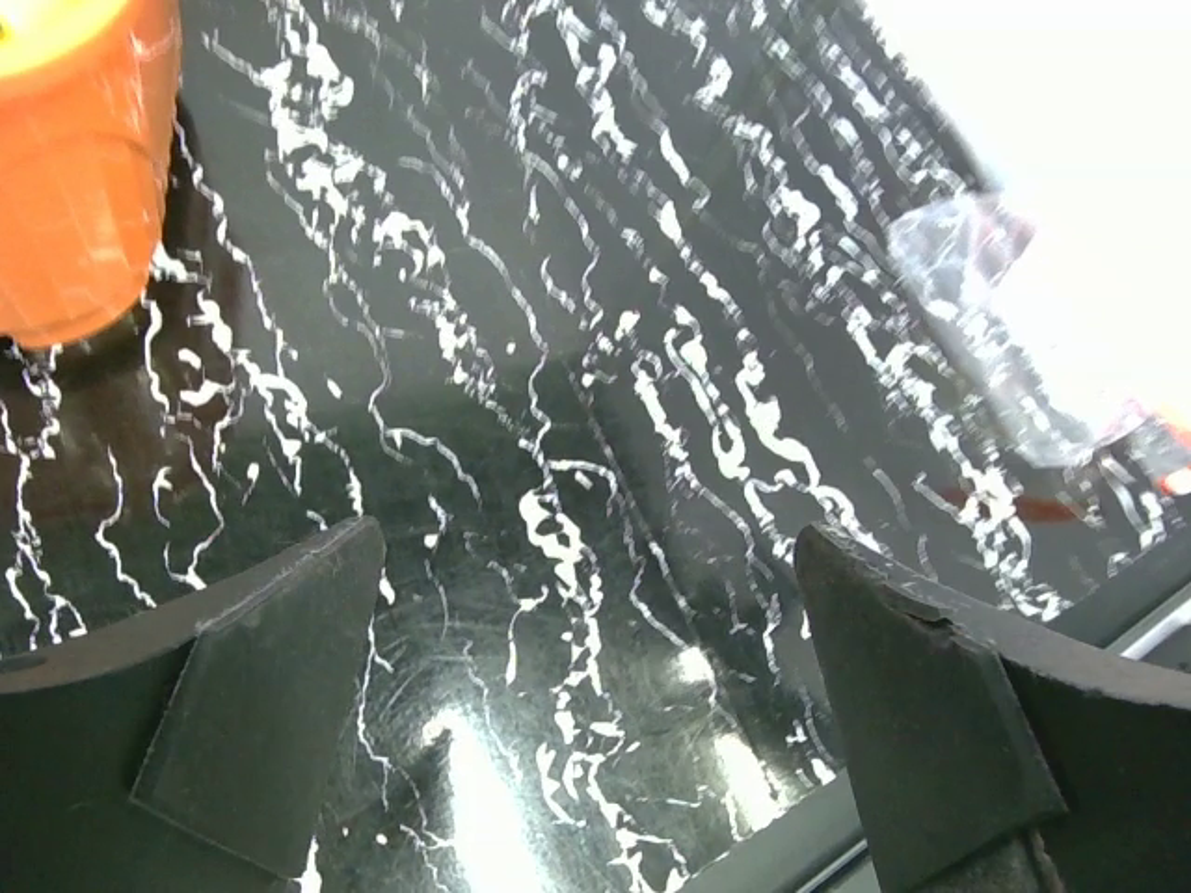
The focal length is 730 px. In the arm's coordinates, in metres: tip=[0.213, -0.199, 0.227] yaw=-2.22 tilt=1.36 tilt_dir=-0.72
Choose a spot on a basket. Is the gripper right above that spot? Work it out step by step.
Basket: pixel (77, 168)
Where the gripper would land: (431, 702)
Gap right in the picture ≈ -0.161 m
Gap up in the picture ≈ 0.155 m
Picture right, in the arm's axes = (cos(yaw), sin(yaw)) = (cos(-2.22), sin(-2.22)) = (-0.605, -0.797)
Picture up, in the arm's axes = (-sin(yaw), cos(yaw)) = (0.797, -0.605)
Move = gap right × picture right + gap up × picture up = -0.161 × (-0.605, -0.797) + 0.155 × (0.797, -0.605) = (0.221, 0.035) m
New position = tip + move = (0.213, -0.199) + (0.221, 0.035) = (0.434, -0.164) m
Distance to move = √(0.221² + 0.035²) = 0.224 m
Lined up (within 0.02 m)? 0.224 ≥ 0.02, so no
